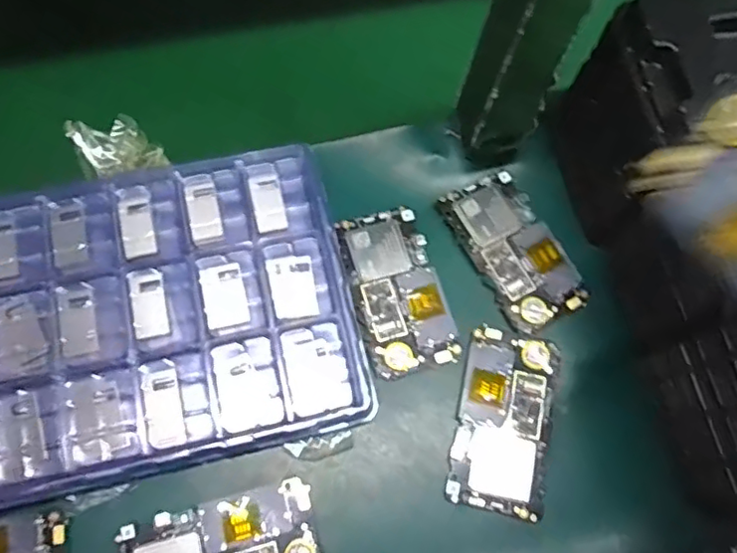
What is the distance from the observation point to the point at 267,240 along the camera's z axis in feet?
1.414

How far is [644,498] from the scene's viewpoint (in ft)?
1.342

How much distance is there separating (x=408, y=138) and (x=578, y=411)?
0.247 m

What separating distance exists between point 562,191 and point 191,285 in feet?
0.995

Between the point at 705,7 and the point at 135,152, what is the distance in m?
0.402

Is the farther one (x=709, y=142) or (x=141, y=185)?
(x=141, y=185)

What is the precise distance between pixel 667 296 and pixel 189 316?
1.076 ft

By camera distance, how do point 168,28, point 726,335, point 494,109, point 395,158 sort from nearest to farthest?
point 726,335 < point 494,109 < point 395,158 < point 168,28

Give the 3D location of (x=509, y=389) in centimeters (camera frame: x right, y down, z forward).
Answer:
(10.1, 8.1, 43.4)

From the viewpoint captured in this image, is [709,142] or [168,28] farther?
[168,28]

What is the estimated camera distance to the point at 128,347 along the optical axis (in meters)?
0.398

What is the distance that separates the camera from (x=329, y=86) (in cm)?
61.5

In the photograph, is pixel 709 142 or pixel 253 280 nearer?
pixel 709 142

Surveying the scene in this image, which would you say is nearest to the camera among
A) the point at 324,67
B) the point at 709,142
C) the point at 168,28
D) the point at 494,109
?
the point at 709,142

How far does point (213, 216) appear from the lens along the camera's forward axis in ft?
1.434

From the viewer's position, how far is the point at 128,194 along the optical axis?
0.434 m

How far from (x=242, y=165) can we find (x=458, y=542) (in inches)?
11.94

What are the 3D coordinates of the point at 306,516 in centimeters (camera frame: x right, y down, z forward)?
(-4.1, 15.9, 39.8)

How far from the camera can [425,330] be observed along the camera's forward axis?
0.446 metres

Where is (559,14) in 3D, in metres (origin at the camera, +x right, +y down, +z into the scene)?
(0.109, -0.150, 0.351)

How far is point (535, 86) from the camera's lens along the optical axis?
1.340ft

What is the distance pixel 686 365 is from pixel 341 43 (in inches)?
16.41

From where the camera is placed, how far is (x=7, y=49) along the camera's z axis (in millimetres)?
675
